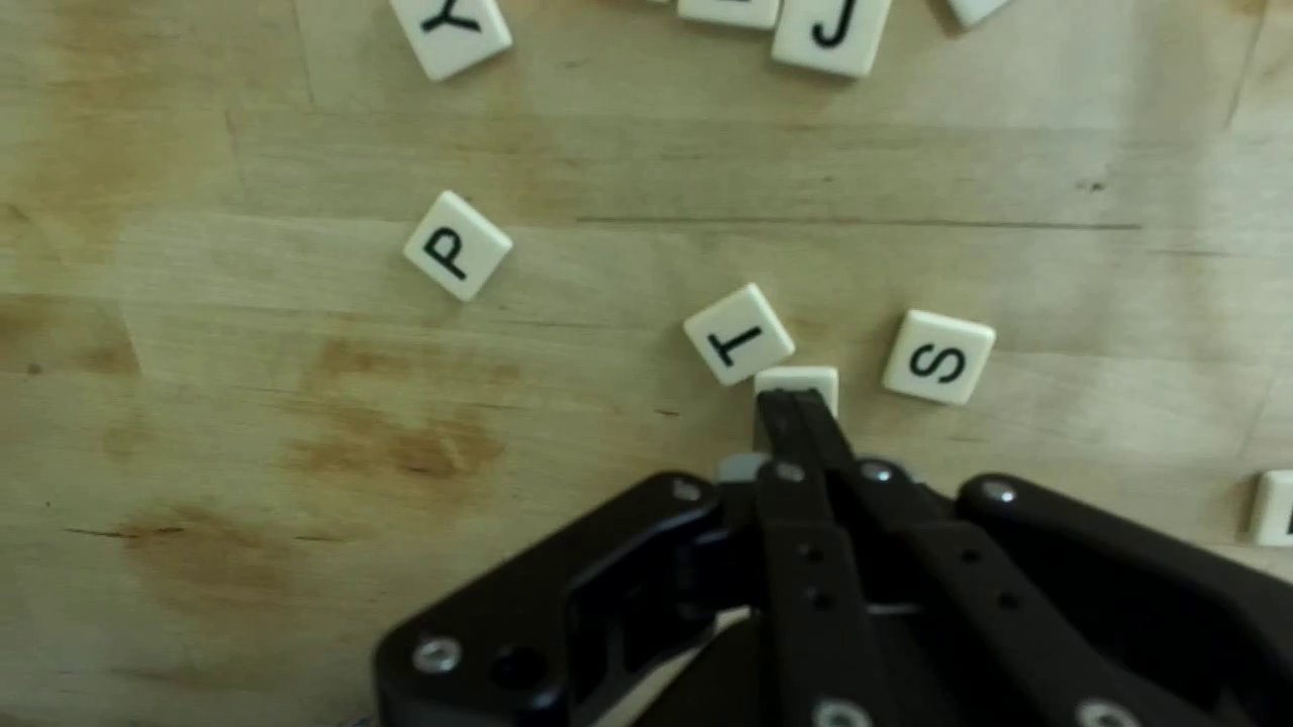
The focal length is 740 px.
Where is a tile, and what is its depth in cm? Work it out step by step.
Pixel: (945, 344)
Opposite edges: (894, 348), (983, 368)
Apparent size = sqrt((983 - 894)**2 + (368 - 348)**2) = 91 px
True size ~ 1.9 cm
Distance = focal length * true size / apparent size = 740 * 1.9 / 91 = 15.5 cm
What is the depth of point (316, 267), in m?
0.18
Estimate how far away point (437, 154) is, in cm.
16.0
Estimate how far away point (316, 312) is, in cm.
18.2
